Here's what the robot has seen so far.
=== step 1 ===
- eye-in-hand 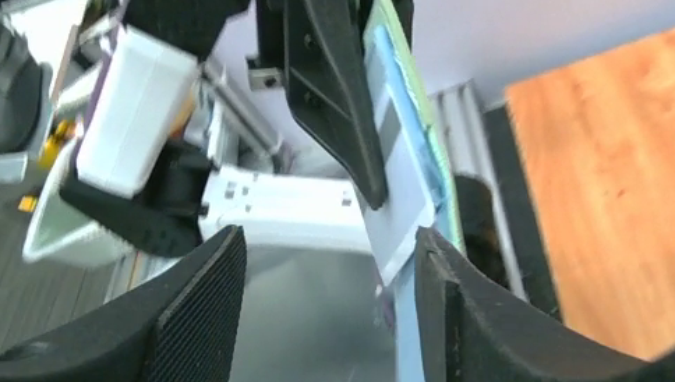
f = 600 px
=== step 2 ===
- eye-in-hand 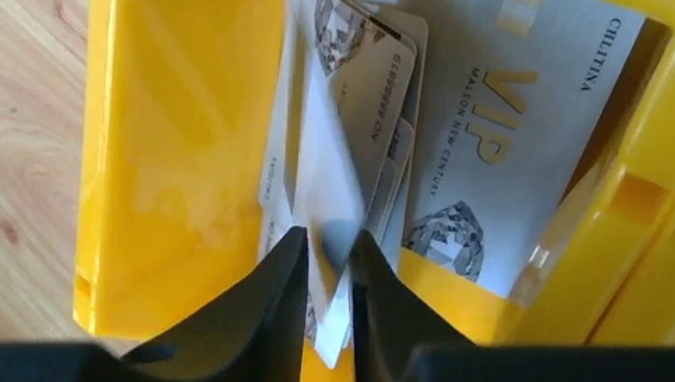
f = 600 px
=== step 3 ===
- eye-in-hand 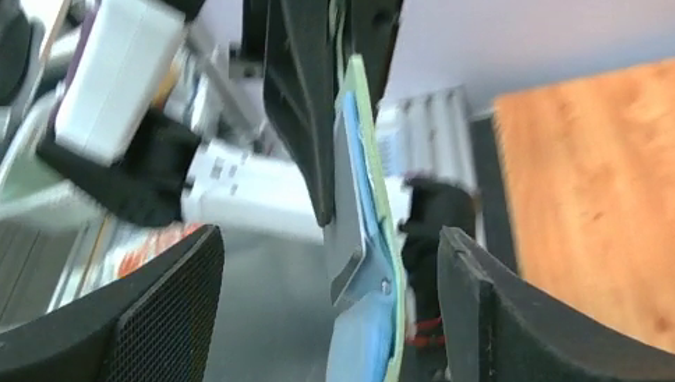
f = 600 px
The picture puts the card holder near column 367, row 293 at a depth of 7.7 inches.
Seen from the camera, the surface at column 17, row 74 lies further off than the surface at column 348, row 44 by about 10.1 inches.
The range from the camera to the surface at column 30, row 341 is 3.2 inches.
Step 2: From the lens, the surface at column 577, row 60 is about 5.3 inches away.
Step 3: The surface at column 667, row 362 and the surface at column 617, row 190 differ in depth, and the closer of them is the surface at column 667, row 362.
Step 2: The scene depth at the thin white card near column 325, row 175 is 6.1 inches.
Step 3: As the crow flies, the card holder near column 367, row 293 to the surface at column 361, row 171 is 1.6 inches.
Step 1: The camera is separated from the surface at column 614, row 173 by 24.6 inches.
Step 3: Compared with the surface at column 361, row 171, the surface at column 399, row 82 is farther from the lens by 24.1 inches.
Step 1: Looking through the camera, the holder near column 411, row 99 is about 8.1 inches away.
